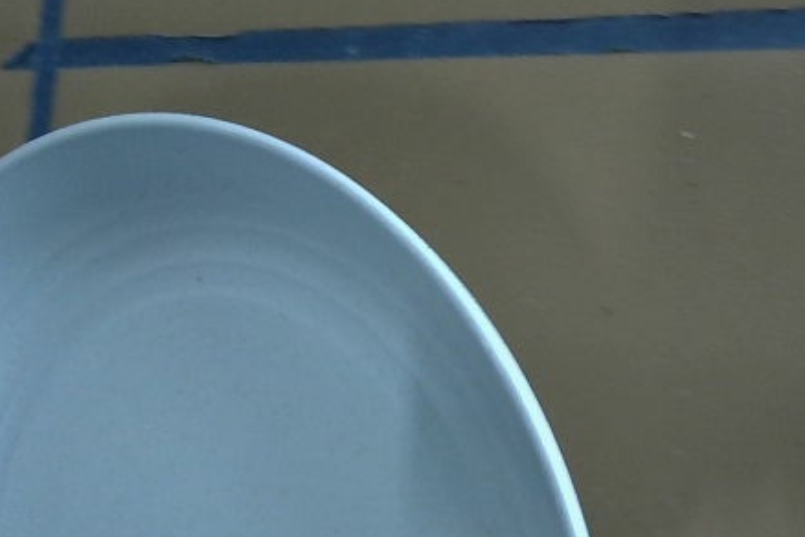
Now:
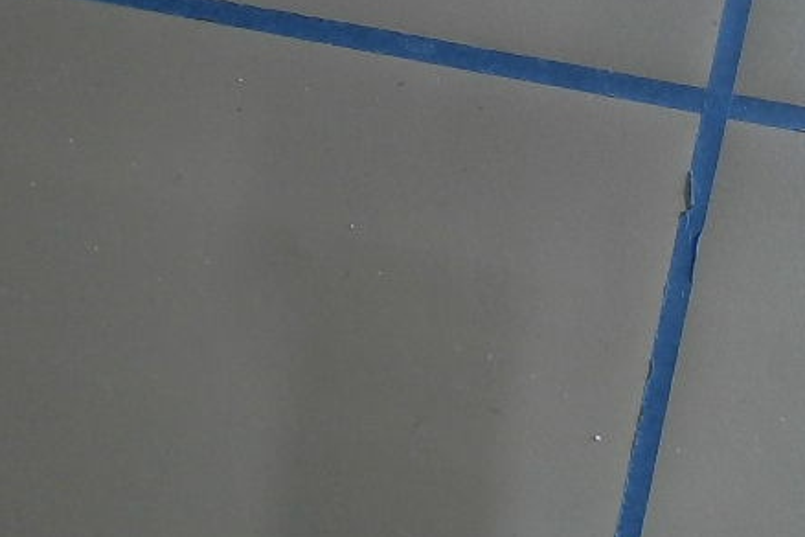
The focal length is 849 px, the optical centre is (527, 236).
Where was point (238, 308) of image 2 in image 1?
[742, 528]
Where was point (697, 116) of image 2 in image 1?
out of view
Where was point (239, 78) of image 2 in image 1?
[685, 132]
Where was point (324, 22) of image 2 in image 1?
out of view
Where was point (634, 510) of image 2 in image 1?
out of view
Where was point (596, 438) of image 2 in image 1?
out of view
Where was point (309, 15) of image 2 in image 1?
[791, 8]
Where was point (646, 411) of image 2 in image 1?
out of view
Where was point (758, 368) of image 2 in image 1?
out of view
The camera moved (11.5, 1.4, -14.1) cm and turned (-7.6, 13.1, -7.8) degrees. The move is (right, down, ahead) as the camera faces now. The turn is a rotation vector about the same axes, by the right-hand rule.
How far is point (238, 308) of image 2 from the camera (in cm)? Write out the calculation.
In image 1: (742, 528)
Lens distortion: small
With the camera's turn undone = (742, 528) rotated by (7.6, -13.1, 7.8) degrees = (508, 413)
Disparity in x = 508 - 238 = 270 px
Pixels from centre = 508 - 527 = -19 px
Depth = (focal length × move right - pixels from centre × move ahead) / disparity = (849 × 11.5 - (-19) × (-14.1)) / 270 = (9763.5 - 267.9) / 270 = 9495.6 / 270 = 35.2 cm
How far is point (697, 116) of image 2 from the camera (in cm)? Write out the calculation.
In image 1: out of view, so can't triangulate
Depth by eye ≈ 33.9 cm
